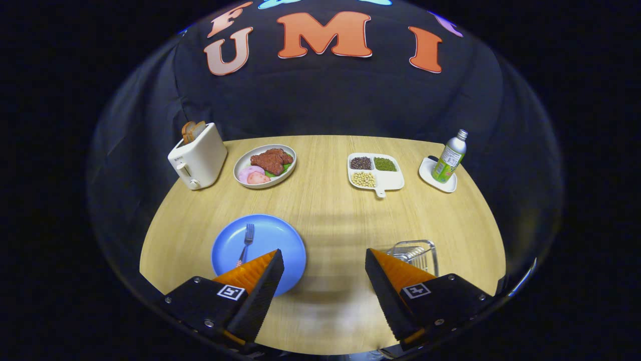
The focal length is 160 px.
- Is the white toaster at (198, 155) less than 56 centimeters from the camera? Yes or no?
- Yes
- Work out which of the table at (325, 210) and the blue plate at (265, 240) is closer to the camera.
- The blue plate
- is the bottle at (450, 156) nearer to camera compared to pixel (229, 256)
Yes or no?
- No
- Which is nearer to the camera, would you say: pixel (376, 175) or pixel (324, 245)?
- Pixel (324, 245)
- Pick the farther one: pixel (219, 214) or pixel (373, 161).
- Pixel (373, 161)
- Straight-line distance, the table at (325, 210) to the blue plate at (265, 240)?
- 15.5 centimeters
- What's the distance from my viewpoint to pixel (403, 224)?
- 33.3 centimeters
